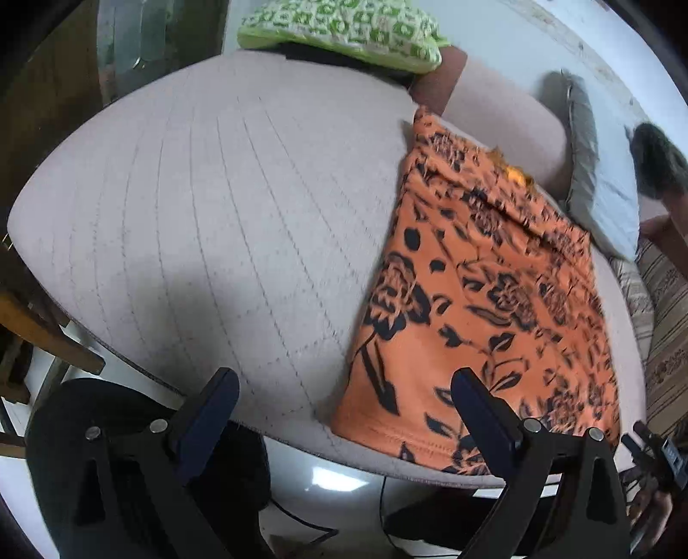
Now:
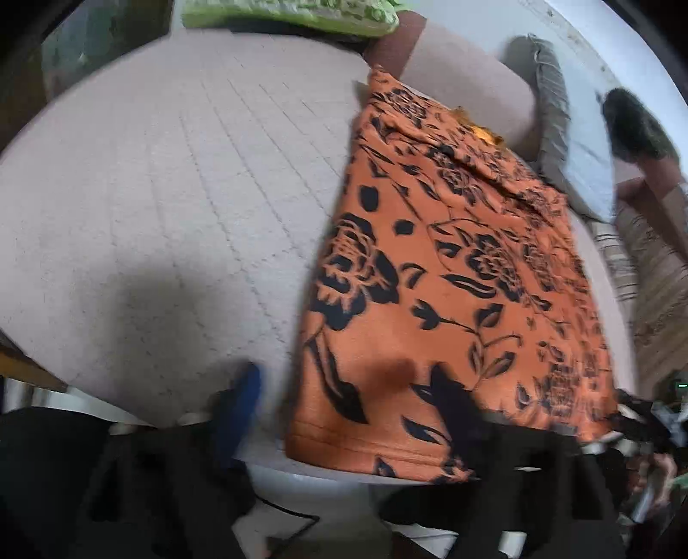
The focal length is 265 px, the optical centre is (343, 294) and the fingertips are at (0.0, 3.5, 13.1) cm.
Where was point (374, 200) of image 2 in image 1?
[415, 241]
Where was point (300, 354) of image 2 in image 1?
[353, 356]
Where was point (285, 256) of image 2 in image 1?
[346, 281]
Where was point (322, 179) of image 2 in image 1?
[375, 217]
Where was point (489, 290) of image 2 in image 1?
[504, 321]
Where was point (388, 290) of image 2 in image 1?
[421, 315]
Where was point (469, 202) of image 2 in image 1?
[496, 243]
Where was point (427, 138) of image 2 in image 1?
[463, 182]
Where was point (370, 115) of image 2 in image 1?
[415, 160]
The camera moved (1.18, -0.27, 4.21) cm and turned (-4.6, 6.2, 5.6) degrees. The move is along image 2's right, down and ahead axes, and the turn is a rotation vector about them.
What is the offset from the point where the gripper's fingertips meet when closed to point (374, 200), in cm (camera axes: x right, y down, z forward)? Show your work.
In image 1: (415, 241)
Lens distortion: too large to triangulate
Estimated depth ≈ 18.1 cm
Right of the camera ≈ 2.2 cm
Down from the camera ≈ -6.7 cm
Offset = (right, down, depth) - fingertips = (2.2, -6.7, 18.1) - (0.0, 3.5, 13.1) = (2.2, -10.2, 5.0) cm
Is that point where the fingertips would close? no
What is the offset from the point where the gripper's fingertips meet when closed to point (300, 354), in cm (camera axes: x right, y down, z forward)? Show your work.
In image 1: (353, 356)
Lens distortion: small
With the camera's turn undone = (353, 356) rotated by (4.6, -6.2, -5.6) degrees = (329, 334)
Disparity in x = 329 - 300 = 29 px
Pixels from centre = 329 - 343 = -14 px
Depth = (focal length · move right - pixels from centre · move ahead) / disparity = (265 · 1.18 - (-14) · 4.21) / 29 = (312.7 - (-58.94)) / 29 = 371.64 / 29 = 12.8 cm
Right of the camera = (x - centre x) · depth / focal length = (300 - 343) · 12.8 / 265 = -2.1 cm
Down from the camera = (y - centre y) · depth / focal length = (354 - 294) · 12.8 / 265 = 2.9 cm
Offset = (right, down, depth) - fingertips = (-2.1, 2.9, 12.8) - (0.0, 3.5, 13.1) = (-2.1, -0.6, -0.3) cm
Is that point where the fingertips would close? maybe
